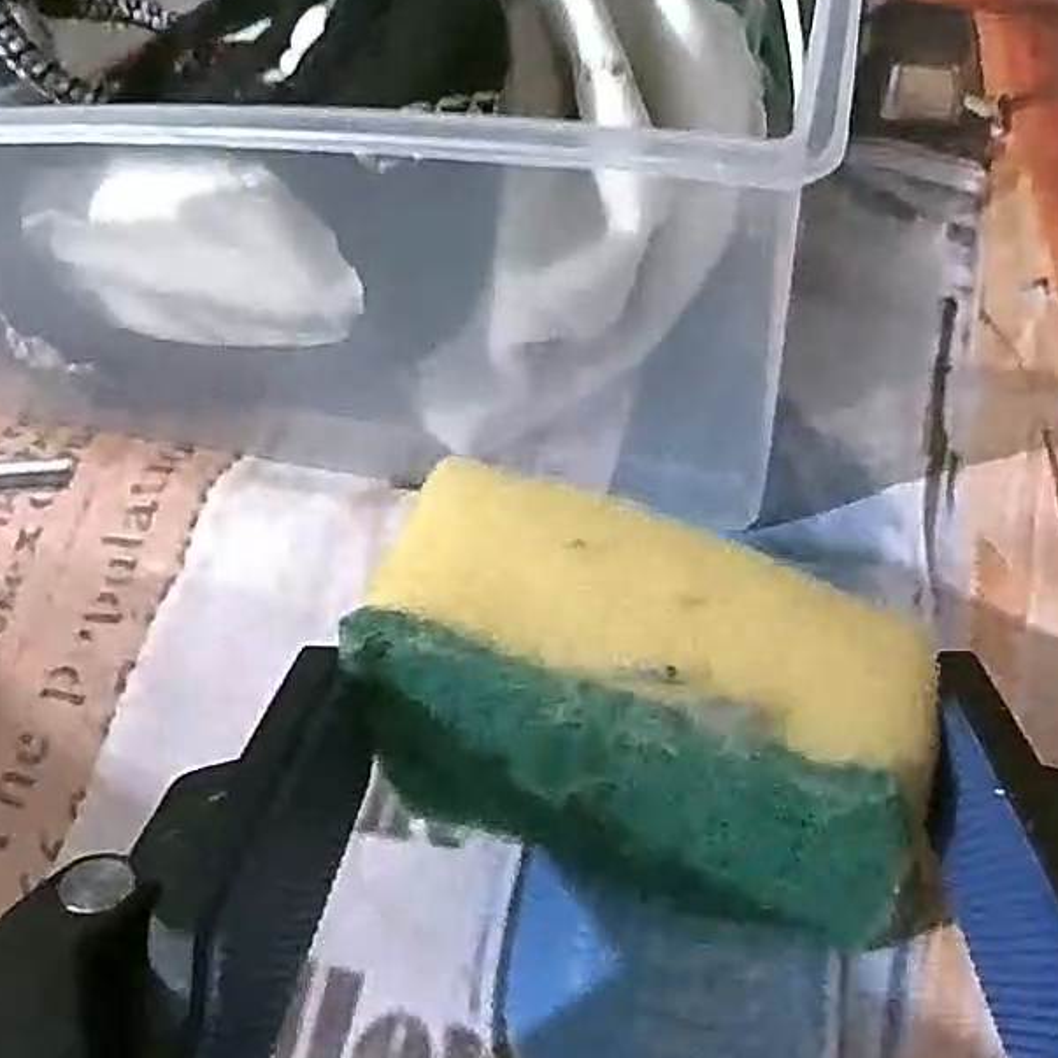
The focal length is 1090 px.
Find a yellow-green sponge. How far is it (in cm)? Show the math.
Pixel: (588, 676)
Edge pixels: (367, 604), (924, 798)
Size in pixels = sqrt((924 - 367)^2 + (798 - 604)^2) = 590 px
True size ≈ 6.1 cm
Distance = focal length * true size / size in pixels = 1090 * 6.1 / 590 = 11.3 cm
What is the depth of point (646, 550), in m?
0.117
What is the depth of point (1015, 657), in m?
0.139
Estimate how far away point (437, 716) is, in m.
0.109
